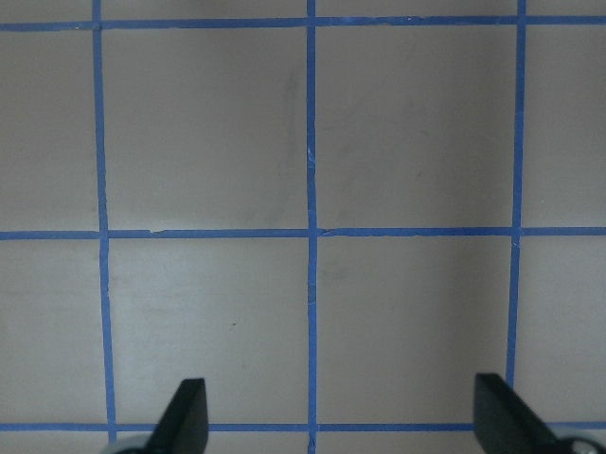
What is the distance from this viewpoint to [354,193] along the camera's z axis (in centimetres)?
51.4

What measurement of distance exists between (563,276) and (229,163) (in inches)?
16.35

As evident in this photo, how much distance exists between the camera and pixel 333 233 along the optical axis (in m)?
0.52

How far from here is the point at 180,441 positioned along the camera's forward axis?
4.56 inches

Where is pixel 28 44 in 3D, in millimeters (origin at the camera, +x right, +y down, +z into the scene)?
(-318, -210, 503)

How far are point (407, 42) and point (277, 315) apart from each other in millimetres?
350

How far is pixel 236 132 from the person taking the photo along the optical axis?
20.05 inches

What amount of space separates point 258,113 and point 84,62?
0.21 meters

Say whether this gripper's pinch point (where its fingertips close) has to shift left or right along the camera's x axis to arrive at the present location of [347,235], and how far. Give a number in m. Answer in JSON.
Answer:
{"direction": "right", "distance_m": 0.038}

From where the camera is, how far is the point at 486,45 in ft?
1.64

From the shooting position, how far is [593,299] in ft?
1.71

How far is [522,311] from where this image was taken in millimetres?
523

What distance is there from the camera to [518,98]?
0.50 meters

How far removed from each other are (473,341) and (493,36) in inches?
13.99

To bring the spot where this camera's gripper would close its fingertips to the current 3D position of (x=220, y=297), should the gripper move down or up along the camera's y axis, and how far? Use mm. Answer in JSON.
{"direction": "down", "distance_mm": 26}

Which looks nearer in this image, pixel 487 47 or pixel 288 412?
pixel 487 47

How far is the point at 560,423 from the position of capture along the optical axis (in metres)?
0.53

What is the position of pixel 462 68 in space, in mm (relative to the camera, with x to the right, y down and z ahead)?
(179, -181, 501)

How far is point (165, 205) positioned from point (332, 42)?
0.885ft

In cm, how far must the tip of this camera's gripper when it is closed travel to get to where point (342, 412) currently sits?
41.1

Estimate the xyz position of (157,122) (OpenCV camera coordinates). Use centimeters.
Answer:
(-17.0, -12.1, 50.9)

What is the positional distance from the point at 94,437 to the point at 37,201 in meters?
0.29

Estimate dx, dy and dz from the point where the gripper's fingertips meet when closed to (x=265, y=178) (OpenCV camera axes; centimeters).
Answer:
(-5.8, -11.5, 35.3)

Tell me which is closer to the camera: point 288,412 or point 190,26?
point 190,26
